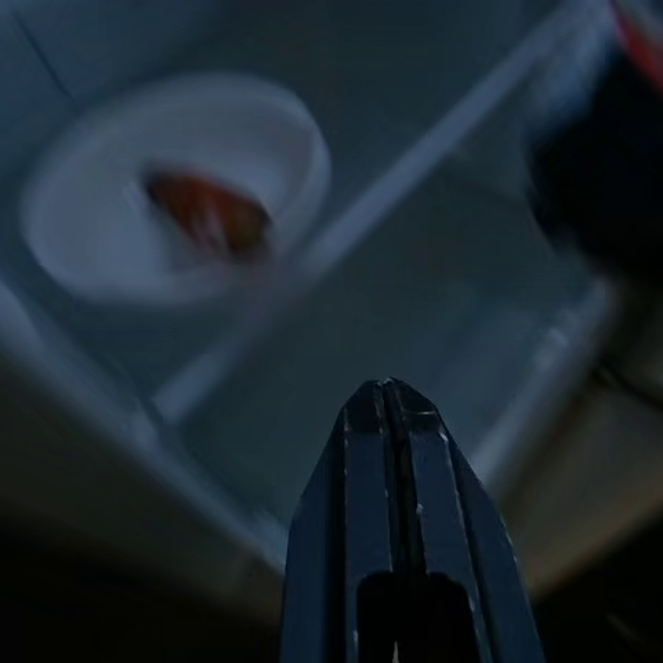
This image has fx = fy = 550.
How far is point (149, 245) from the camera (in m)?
0.27
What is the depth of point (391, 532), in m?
0.07
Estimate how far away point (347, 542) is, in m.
0.07
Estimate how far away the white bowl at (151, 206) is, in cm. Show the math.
Real span ≈ 15.1 cm
Endpoints: (39, 263), (315, 125)
Span in pixels = sqrt((315 - 39)^2 + (263 - 125)^2) = 309 px
Depth = focal length * real span / span in pixels = 550 * 15.1 / 309 = 26.9 cm
